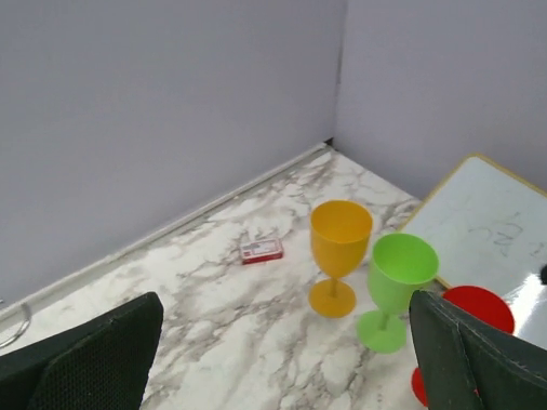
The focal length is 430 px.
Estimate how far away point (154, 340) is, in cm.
13.9
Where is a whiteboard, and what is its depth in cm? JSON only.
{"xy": [493, 228], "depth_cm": 66.7}
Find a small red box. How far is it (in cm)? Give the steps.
Position in the image: (263, 250)
Edge pixels: (241, 254), (281, 247)
Size in the image = √((281 - 241)² + (254 - 247)²) = 41 px
True size ≈ 6.7 cm
Depth = focal length × true size / size in the image = 430 × 6.7 / 41 = 70.3 cm
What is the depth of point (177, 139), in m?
0.694
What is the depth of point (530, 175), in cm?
71.1
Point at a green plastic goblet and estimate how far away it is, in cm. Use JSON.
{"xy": [404, 263], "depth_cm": 55.5}
